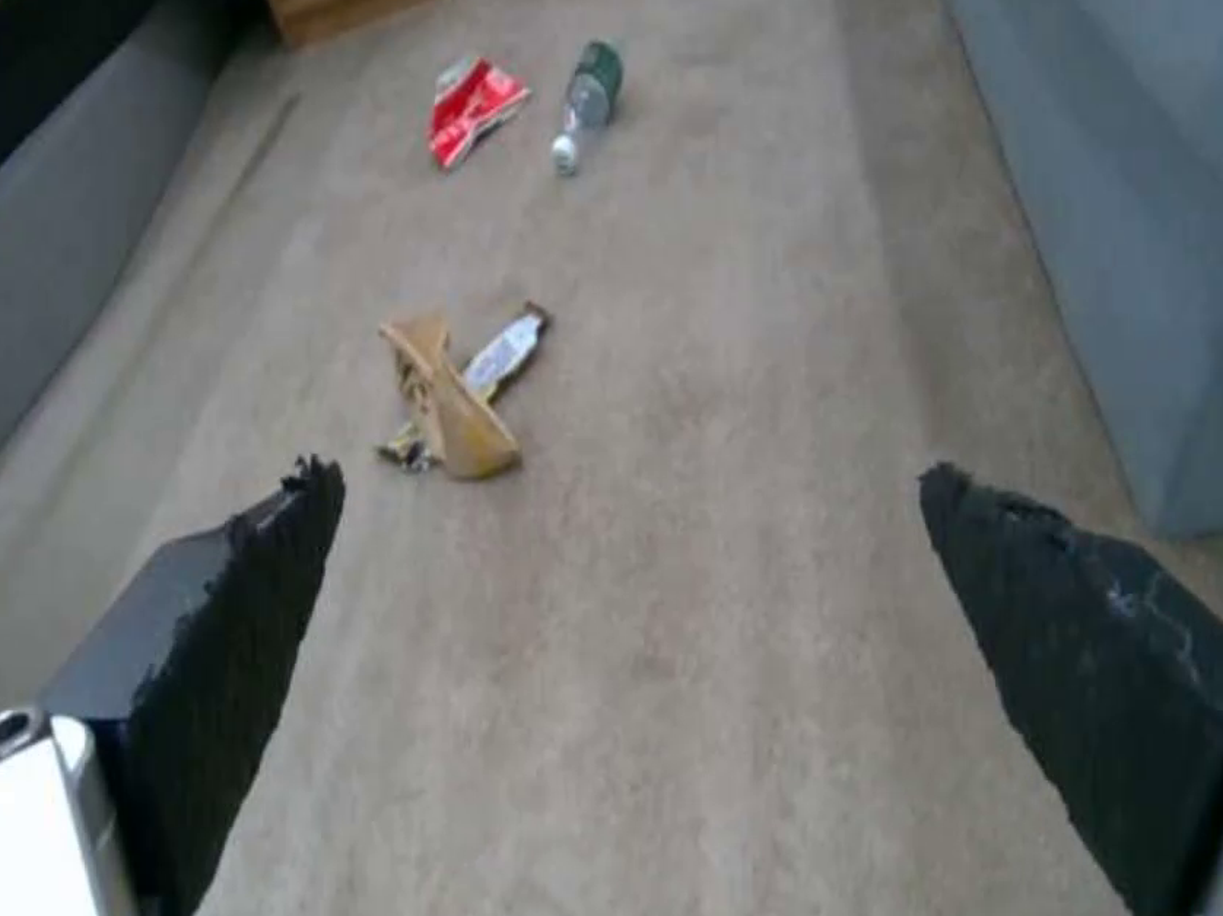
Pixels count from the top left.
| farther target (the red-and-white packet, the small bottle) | red-and-white packet |
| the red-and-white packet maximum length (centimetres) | 14.1 |
